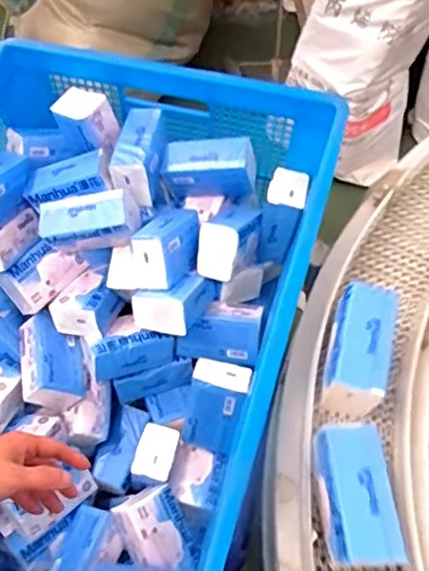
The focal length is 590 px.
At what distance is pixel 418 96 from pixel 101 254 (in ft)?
4.45

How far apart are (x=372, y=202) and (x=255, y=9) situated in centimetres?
166.5

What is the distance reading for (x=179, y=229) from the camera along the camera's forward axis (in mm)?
902

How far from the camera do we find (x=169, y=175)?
3.094 ft

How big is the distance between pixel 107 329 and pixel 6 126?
1.233ft

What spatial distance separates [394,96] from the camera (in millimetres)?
1785

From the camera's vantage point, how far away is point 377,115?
5.804 ft

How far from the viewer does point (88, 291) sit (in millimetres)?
941

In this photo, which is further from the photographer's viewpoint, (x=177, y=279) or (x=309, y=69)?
(x=309, y=69)

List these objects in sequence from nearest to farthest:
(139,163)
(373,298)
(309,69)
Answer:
(373,298)
(139,163)
(309,69)

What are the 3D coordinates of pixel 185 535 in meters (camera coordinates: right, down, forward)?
(-0.047, 0.385, 0.875)

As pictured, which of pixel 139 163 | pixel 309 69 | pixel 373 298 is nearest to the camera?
pixel 373 298

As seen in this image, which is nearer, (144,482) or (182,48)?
(144,482)

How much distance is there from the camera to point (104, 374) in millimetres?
938

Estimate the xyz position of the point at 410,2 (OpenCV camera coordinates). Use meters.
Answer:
(0.451, -0.664, 1.505)

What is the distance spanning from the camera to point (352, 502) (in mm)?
610

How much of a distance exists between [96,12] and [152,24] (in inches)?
6.76

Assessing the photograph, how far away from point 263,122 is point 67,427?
577 millimetres

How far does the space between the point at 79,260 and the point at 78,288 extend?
2.16 inches

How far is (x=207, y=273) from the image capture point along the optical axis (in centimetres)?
93.0

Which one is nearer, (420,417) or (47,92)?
(420,417)

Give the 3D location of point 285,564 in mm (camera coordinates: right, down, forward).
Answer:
(77, 313, 649)

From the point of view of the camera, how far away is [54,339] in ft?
3.07
